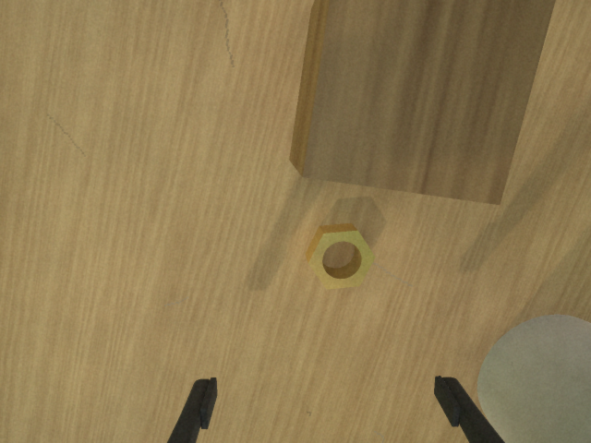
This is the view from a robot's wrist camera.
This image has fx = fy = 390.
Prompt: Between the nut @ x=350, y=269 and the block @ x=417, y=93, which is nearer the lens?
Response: block

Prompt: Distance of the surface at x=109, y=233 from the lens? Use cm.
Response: 12.9

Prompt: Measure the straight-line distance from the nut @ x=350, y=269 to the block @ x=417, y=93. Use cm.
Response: 6.7

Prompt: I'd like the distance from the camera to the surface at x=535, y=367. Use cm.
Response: 12.8

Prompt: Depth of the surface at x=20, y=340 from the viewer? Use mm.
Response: 135

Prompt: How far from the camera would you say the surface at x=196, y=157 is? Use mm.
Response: 125

